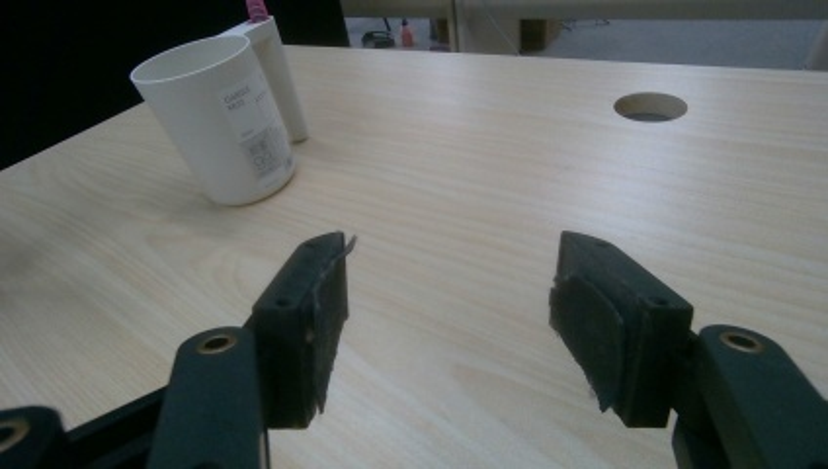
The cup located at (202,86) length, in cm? 11.7 cm
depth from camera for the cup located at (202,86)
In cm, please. 24.8 cm
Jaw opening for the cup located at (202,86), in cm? 7.0 cm
